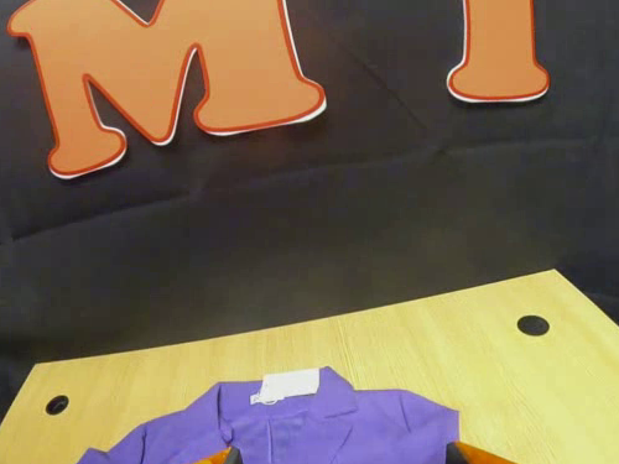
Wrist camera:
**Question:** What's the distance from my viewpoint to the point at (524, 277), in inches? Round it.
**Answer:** The camera is 27 inches from the point at (524, 277).

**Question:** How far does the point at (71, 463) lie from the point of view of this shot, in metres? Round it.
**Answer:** Close to 0.41 metres.

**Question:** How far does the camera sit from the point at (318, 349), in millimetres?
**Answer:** Somewhere near 605 millimetres.

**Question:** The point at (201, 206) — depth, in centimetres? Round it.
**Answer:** It's roughly 51 centimetres from the lens.

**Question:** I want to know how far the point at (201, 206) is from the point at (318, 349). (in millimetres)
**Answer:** Approximately 311 millimetres.

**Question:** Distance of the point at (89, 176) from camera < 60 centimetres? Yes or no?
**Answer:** Yes.

